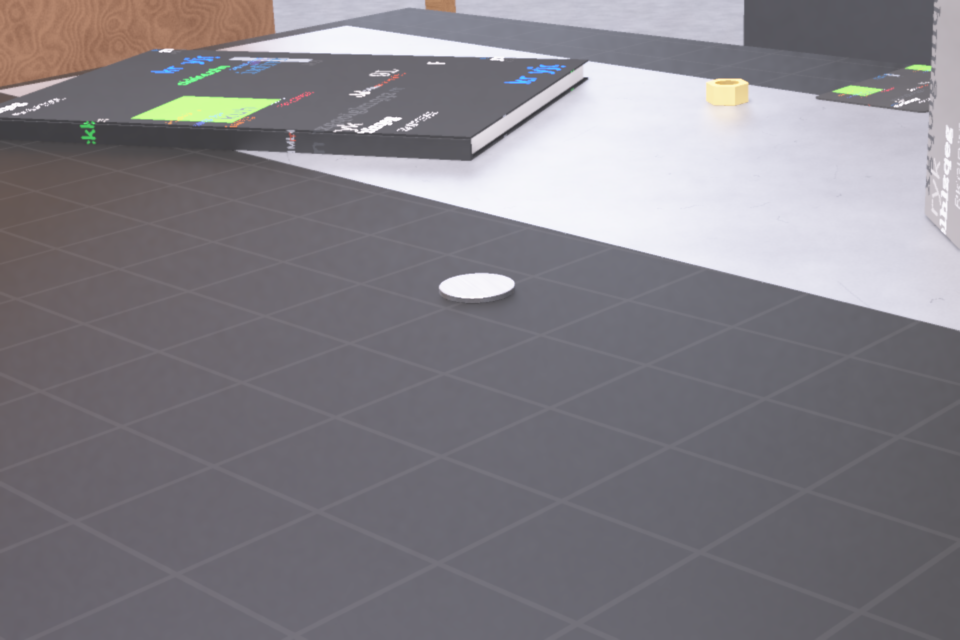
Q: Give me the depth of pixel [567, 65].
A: 30.5 in
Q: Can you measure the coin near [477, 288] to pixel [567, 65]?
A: 11.9 in
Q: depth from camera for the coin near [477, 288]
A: 19.5 in
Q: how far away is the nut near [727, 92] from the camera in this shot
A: 28.3 in
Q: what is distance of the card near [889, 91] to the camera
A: 28.8 in
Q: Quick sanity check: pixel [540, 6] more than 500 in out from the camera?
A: No
